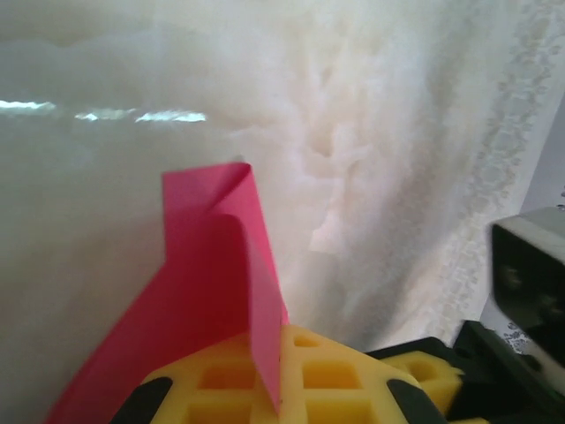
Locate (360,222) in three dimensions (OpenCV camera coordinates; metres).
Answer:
(0.032, 0.003, 0.134)

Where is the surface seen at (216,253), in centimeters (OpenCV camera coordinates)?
(-1.4, 0.9, 8.0)

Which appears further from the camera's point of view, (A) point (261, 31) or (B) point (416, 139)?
(B) point (416, 139)

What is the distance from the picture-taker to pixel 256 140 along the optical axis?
0.08 metres

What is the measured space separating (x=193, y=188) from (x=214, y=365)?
0.04m

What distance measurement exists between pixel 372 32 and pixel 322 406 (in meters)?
0.10

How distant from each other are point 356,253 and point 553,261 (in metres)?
0.06

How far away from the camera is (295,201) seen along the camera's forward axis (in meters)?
0.10

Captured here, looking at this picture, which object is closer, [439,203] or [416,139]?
[416,139]

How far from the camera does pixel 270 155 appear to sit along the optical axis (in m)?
0.09

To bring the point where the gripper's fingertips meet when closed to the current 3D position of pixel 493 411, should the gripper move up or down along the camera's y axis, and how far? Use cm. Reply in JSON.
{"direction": "down", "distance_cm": 3.6}

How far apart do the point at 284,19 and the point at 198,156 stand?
36 millimetres

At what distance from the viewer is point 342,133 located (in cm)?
10.5

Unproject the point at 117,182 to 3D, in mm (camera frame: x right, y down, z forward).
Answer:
(-27, -6, 60)

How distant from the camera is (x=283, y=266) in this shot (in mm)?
105

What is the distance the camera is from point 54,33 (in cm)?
4.7

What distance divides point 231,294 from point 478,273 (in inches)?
16.37

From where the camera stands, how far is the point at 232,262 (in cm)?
8.4

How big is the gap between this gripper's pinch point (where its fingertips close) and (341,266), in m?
0.05

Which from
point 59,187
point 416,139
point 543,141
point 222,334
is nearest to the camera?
point 59,187

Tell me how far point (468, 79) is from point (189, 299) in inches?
6.76

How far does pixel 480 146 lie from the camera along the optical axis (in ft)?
0.76

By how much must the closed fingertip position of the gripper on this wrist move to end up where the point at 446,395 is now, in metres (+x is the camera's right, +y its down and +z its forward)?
(0.058, 0.028, 0.025)

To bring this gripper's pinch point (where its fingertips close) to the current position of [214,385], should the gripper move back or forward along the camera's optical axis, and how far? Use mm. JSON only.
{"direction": "back", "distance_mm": 24}

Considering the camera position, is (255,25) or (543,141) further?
(543,141)

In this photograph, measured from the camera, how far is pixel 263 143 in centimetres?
8.2

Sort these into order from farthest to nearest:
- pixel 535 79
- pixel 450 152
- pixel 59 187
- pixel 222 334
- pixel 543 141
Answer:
1. pixel 543 141
2. pixel 535 79
3. pixel 450 152
4. pixel 222 334
5. pixel 59 187
